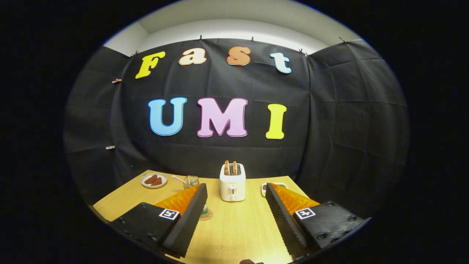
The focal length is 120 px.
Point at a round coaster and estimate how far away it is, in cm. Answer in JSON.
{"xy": [207, 216], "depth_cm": 39.6}
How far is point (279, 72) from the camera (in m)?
0.828
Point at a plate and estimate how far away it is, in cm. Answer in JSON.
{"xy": [154, 186], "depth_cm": 53.8}
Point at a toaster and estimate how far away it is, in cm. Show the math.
Position in the image: (232, 182)
Opposite edges: (219, 180), (245, 181)
Apparent span = sqrt((245 - 219)^2 + (181 - 180)^2) = 26 px
Real span: about 11.4 cm
Distance = focal length * real span / apparent span = 120 * 11.4 / 26 = 52.6 cm
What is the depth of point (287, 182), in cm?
69.6
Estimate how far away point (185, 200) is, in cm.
9.4
